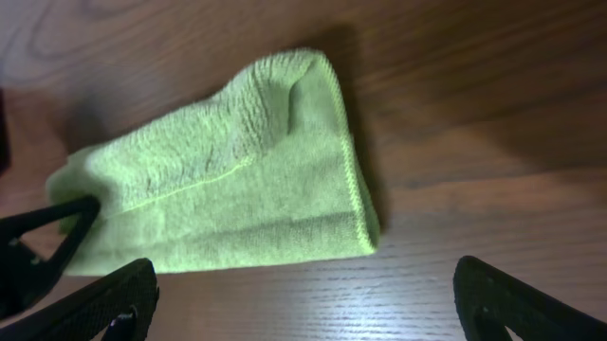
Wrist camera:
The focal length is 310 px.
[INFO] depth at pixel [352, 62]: 0.18 metres
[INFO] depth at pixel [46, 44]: 0.33 metres
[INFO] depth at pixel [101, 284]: 0.08 metres
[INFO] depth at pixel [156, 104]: 0.25 metres
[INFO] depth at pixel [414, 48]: 0.16 metres
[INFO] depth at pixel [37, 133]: 0.35 metres
